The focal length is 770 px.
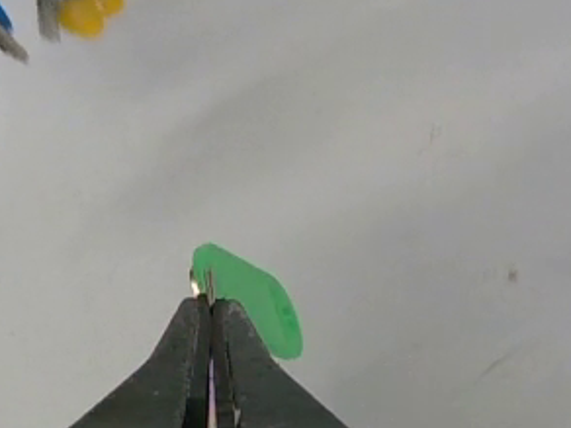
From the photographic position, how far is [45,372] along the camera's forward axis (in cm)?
30.6

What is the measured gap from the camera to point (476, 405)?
284 millimetres

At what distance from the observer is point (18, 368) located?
1.011 feet

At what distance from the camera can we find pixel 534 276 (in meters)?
0.304

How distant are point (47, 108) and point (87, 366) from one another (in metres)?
0.131

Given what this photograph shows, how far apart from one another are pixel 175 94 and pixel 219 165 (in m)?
0.045

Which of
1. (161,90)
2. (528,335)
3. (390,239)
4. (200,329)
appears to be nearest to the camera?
(200,329)

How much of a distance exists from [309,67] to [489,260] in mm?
120

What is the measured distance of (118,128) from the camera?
13.88 inches

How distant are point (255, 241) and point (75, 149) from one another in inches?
3.89

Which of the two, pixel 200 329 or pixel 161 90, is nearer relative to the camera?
pixel 200 329

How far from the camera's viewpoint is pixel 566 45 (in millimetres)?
347

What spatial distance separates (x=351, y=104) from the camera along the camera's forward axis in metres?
0.345

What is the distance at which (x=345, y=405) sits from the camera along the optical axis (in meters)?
0.289

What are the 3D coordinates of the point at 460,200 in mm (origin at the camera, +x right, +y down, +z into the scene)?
(71, -5, 320)

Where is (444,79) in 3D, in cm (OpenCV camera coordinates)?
(6.9, -5.9, 34.5)

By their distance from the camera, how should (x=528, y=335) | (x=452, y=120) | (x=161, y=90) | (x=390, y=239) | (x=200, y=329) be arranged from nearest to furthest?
(x=200, y=329)
(x=528, y=335)
(x=390, y=239)
(x=452, y=120)
(x=161, y=90)

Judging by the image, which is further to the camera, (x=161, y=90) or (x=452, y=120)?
(x=161, y=90)

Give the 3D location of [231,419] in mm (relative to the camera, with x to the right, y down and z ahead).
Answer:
(-6, 24, 88)

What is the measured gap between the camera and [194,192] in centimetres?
33.4

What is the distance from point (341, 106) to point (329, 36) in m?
0.039

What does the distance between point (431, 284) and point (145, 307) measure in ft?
0.379

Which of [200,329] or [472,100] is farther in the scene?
[472,100]
